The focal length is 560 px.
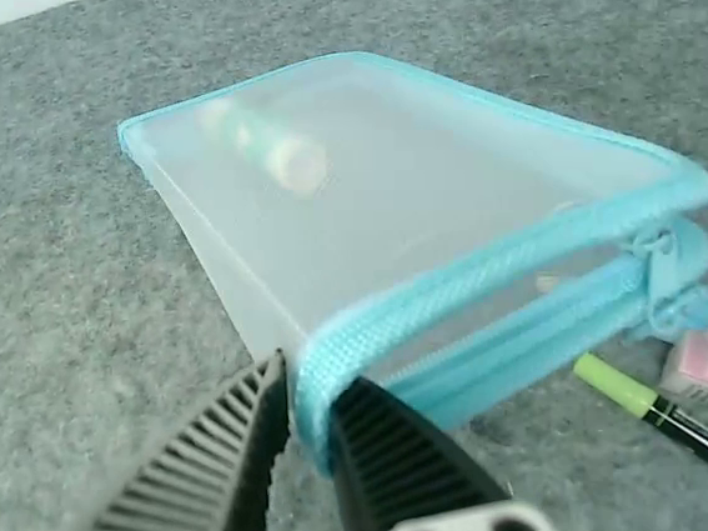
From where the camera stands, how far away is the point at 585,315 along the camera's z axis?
136 mm

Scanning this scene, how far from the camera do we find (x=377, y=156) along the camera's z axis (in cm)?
21.1

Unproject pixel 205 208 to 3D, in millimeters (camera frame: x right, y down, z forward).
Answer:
(-54, -21, 203)

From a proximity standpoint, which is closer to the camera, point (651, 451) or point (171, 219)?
point (651, 451)

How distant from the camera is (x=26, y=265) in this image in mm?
226

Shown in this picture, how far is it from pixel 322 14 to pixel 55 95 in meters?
0.137

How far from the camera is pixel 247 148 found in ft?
0.736

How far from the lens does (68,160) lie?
253 mm

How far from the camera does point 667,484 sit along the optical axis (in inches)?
6.23

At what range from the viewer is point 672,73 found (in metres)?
0.224

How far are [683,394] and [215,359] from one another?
0.489 feet

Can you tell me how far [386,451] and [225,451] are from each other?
2.7 cm

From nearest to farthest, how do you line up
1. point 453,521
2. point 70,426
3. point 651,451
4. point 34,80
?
point 453,521 → point 651,451 → point 70,426 → point 34,80

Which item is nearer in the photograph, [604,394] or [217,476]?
[217,476]

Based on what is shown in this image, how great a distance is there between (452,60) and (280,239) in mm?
117

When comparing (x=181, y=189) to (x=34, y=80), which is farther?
(x=34, y=80)

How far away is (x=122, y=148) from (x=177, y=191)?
0.179 ft

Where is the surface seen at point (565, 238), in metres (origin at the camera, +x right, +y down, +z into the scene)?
(0.045, -0.006, 0.119)

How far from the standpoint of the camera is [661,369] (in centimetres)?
17.3

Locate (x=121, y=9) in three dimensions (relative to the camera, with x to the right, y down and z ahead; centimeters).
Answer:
(-12.4, -13.7, 30.5)

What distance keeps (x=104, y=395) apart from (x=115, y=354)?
1.5 cm

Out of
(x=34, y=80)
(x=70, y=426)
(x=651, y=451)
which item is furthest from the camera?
(x=34, y=80)

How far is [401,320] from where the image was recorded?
0.110 meters
